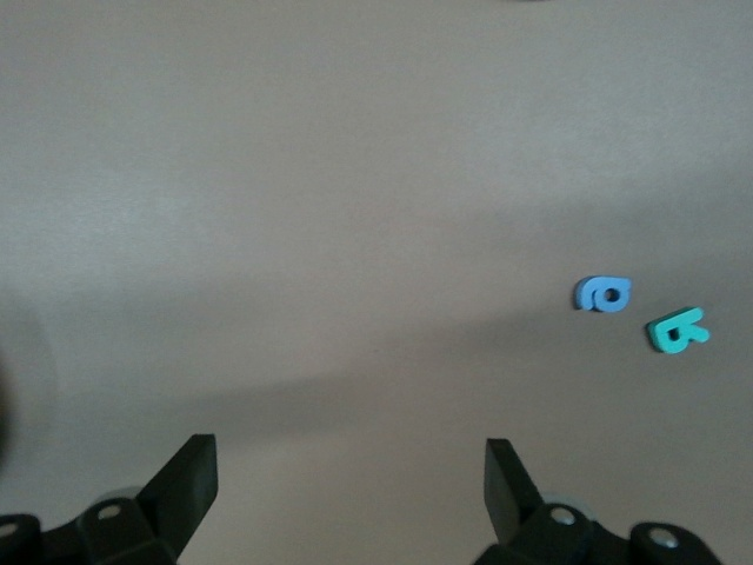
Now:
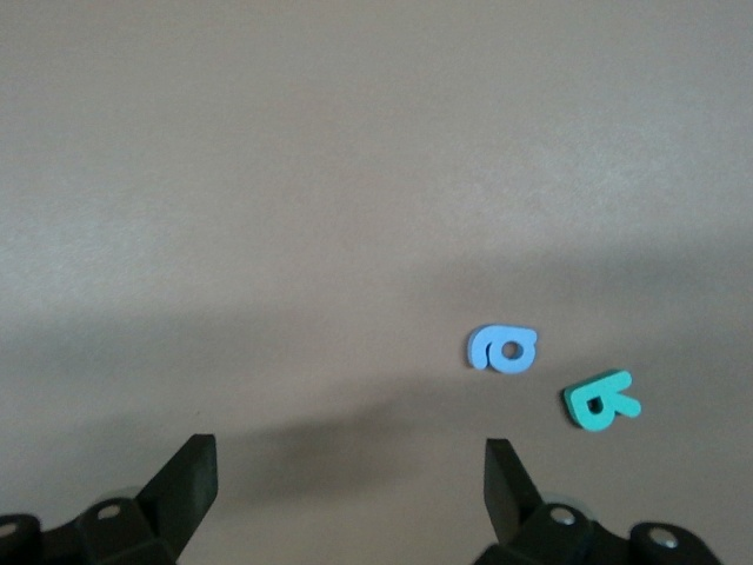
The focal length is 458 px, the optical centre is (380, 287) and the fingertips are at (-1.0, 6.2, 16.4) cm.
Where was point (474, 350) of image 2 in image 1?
[583, 296]
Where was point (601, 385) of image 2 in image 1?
[679, 319]
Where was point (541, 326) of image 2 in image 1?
[634, 275]
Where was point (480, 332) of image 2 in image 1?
[587, 282]
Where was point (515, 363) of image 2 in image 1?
[614, 304]
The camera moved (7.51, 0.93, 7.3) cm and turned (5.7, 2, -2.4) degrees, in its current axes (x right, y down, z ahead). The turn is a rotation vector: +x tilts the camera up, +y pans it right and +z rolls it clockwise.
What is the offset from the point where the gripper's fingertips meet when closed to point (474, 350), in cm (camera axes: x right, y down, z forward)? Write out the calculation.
Same point in image 1: (583, 296)
Lens distortion: small
Without the rotation = (583, 296) rotated by (-5.7, -2, 2.4) degrees = (564, 349)
Disparity in x = 564 − 474 = 90 px
Pixels from centre = 564 − 380 = 184 px
Depth = (focal length × move right − pixels from centre × move ahead) / disparity = (458 × 7.51 − 184 × 7.3) / 90 = (3439.58 − 1343.2) / 90 = 2096.38 / 90 = 23.3 cm
Right of the camera = (x − centre x) × depth / focal length = (474 − 380) × 23.3 / 458 = 4.8 cm
Down from the camera = (y − centre y) × depth / focal length = (350 − 287) × 23.3 / 458 = 3.2 cm
From the fingertips = (right, down, depth) − fingertips = (4.8, 3.2, 23.3) − (-1.0, 6.2, 16.4) = (5.8, -3.0, 6.9) cm
Would the fingertips close on that exact spot? no
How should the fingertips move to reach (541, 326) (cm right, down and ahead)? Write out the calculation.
Same point in image 1: (634, 275)
Lens distortion: small
Without the rotation = (634, 275) rotated by (-5.7, -2, 2.4) degrees = (614, 331)
Disparity in x = 614 − 541 = 73 px
Pixels from centre = 614 − 380 = 234 px
Depth = (focal length × move right − pixels from centre × move ahead) / disparity = (458 × 7.51 − 234 × 7.3) / 73 = (3439.58 − 1708.2) / 73 = 1731.38 / 73 = 23.7 cm
Right of the camera = (x − centre x) × depth / focal length = (541 − 380) × 23.7 / 458 = 8.3 cm
Down from the camera = (y − centre y) × depth / focal length = (326 − 287) × 23.7 / 458 = 2.0 cm
From the fingertips = (right, down, depth) − fingertips = (8.3, 2.0, 23.7) − (-1.0, 6.2, 16.4) = (9.3, -4.2, 7.3) cm
Would the fingertips close on that exact spot? no
